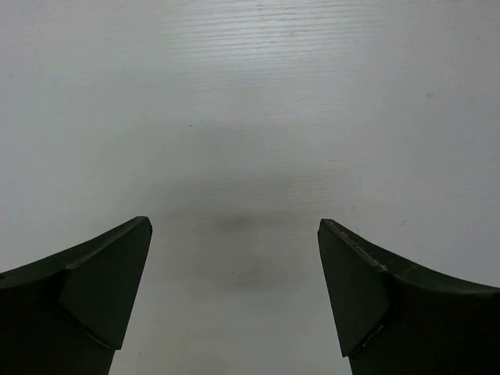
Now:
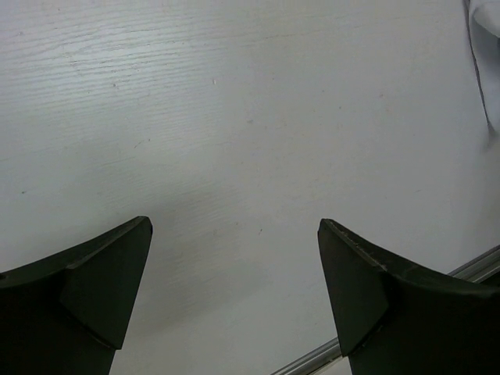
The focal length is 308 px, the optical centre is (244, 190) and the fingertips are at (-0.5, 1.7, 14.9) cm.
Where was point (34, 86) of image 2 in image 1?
[220, 27]
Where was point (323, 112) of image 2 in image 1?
out of view
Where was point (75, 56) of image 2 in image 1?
[264, 0]
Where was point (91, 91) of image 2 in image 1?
[269, 37]
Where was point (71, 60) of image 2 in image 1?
[259, 4]
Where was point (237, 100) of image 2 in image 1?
[422, 67]
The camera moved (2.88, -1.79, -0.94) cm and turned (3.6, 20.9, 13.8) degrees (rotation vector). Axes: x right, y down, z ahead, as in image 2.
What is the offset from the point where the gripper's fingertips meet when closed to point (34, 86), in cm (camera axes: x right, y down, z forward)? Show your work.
In image 1: (220, 27)
Lens distortion: small
Corrected for the turn = (220, 27) rotated by (-3.6, -20.9, -13.8) degrees = (60, 58)
Disparity in y = 58 - 86 = -28 px
Pixels from centre = 58 - 190 = -132 px
Depth = (focal length * move down - pixels from centre * move ahead) / disparity = (308 * (-1.79) - (-132) * (-0.94)) / (-28) = (-551.32 - 124.08) / (-28) = -675.4 / (-28) = 24.1 cm
Right of the camera ≈ -16.6 cm
Down from the camera ≈ -8.3 cm
Offset = (right, down, depth) - fingertips = (-16.6, -8.3, 24.1) - (-0.5, 1.7, 14.9) = (-16.1, -10.0, 9.2) cm
Between the fingers? no
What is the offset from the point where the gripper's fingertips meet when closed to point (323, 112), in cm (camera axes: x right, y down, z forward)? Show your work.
In image 1: out of view, so can't triangulate
Depth by eye ≈ 34.5 cm
Right of the camera = (x - centre x) * depth / focal length = (323 - 244) * 34.5 / 308 = 8.8 cm
Down from the camera = (y - centre y) * depth / focal length = (112 - 190) * 34.5 / 308 = -8.7 cm
Offset = (right, down, depth) - fingertips = (8.8, -8.7, 34.5) - (-0.5, 1.7, 14.9) = (9.3, -10.4, 19.6) cm
Between the fingers? no
